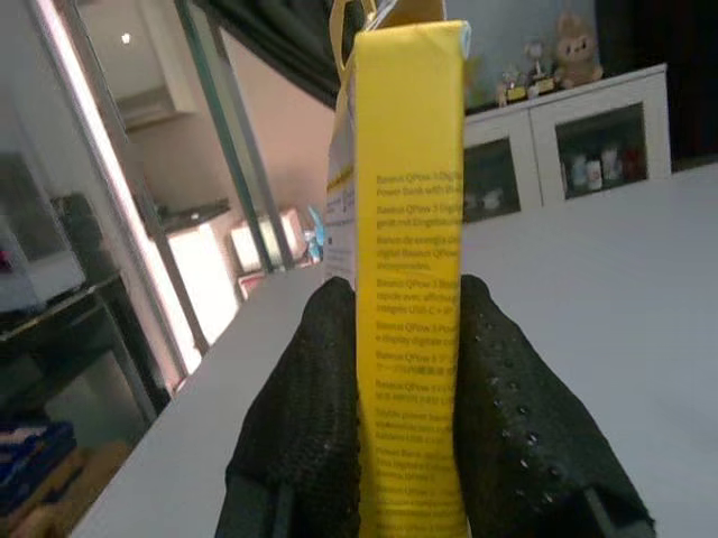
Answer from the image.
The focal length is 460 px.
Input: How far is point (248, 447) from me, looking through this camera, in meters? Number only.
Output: 0.061
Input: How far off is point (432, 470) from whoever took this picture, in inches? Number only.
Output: 2.8
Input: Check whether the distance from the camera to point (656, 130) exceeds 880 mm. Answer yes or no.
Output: Yes
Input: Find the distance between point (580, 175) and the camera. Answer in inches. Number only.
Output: 48.3
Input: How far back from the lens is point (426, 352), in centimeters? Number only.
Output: 7.0
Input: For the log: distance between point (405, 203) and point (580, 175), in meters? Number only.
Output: 1.314
